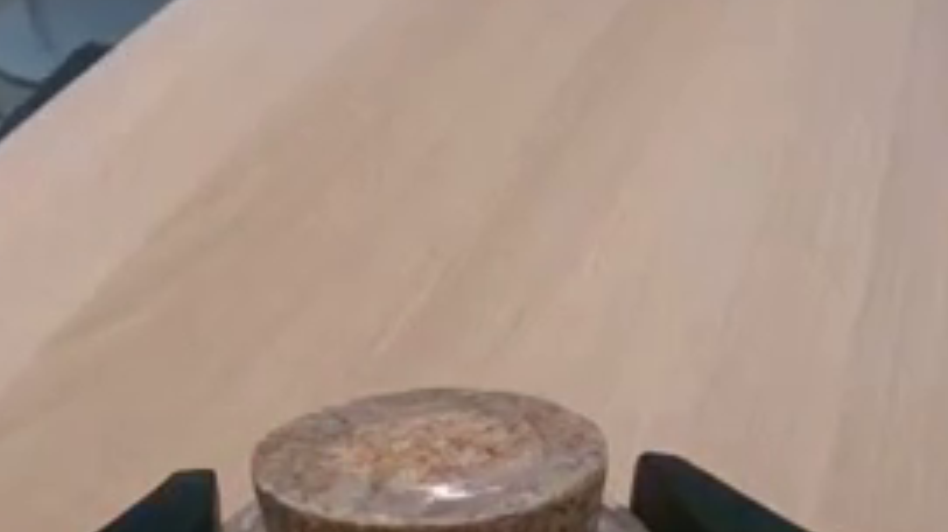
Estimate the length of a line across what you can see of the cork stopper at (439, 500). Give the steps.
Real span ≈ 2.6 cm
Opposite edges: (260, 500), (599, 500)
Apparent span = 599 − 260 = 339 px
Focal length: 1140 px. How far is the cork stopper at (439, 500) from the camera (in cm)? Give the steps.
Distance from the camera = focal length × real span ÷ apparent span = 1140 × 2.6 ÷ 339 = 8.7 cm
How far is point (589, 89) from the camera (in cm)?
25.0
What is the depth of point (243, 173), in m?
0.23
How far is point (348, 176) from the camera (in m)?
0.23
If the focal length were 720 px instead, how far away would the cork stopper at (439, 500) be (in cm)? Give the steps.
Distance from the camera = focal length × real span ÷ apparent span = 720 × 2.6 ÷ 339 = 5.5 cm
